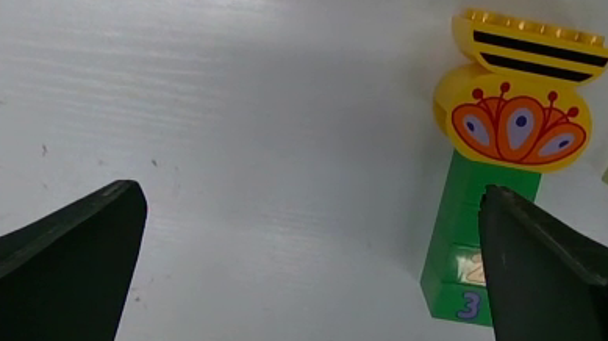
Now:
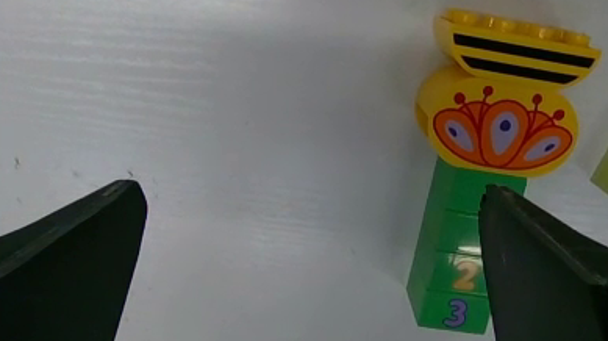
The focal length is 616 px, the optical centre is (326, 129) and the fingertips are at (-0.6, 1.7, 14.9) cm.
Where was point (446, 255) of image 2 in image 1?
[460, 248]
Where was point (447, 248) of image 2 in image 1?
[461, 241]
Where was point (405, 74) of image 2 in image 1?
[423, 72]
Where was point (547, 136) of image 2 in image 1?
[562, 133]
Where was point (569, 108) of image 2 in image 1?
[584, 106]
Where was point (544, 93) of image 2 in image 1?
[560, 90]
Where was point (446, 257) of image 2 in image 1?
[460, 250]
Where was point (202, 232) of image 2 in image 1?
[219, 226]
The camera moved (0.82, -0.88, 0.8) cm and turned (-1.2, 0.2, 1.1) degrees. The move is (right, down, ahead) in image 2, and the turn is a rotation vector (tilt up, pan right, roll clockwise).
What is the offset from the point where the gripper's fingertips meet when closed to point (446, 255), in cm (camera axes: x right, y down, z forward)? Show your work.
In image 1: (460, 248)
Lens distortion: small
Corrected for the turn = (460, 248) rotated by (1.2, -0.2, -1.1) degrees = (459, 232)
Parallax in y = 232 - 255 = -23 px
Pixels from centre = 232 - 129 = 103 px
Depth = (focal length × move down - pixels from centre × move ahead) / parallax = (616 × (-0.88) - 103 × 0.8) / (-23) = (-542.08 - 82.4) / (-23) = -624.48 / (-23) = 27.2 cm
Right of the camera = (x - centre x) × depth / focal length = (446 - 326) × 27.2 / 616 = 5.3 cm
Down from the camera = (y - centre y) × depth / focal length = (255 - 129) × 27.2 / 616 = 5.6 cm
From the fingertips = (right, down, depth) - fingertips = (5.3, 5.6, 27.2) - (-0.6, 1.7, 14.9) = (5.9, 3.9, 12.3) cm
Between the fingers? no
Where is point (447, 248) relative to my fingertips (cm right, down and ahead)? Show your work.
In image 1: (461, 241)
Lens distortion: small
Corrected for the turn = (461, 241) rotated by (1.2, -0.2, -1.1) degrees = (460, 225)
Parallax in y = 225 - 248 = -23 px
Pixels from centre = 225 - 129 = 96 px
Depth = (focal length × move down - pixels from centre × move ahead) / parallax = (616 × (-0.88) - 96 × 0.8) / (-23) = (-542.08 - 76.8) / (-23) = -618.88 / (-23) = 26.9 cm
Right of the camera = (x - centre x) × depth / focal length = (447 - 326) × 26.9 / 616 = 5.3 cm
Down from the camera = (y - centre y) × depth / focal length = (248 - 129) × 26.9 / 616 = 5.2 cm
From the fingertips = (right, down, depth) - fingertips = (5.3, 5.2, 26.9) - (-0.6, 1.7, 14.9) = (5.9, 3.5, 12.0) cm
Between the fingers? no
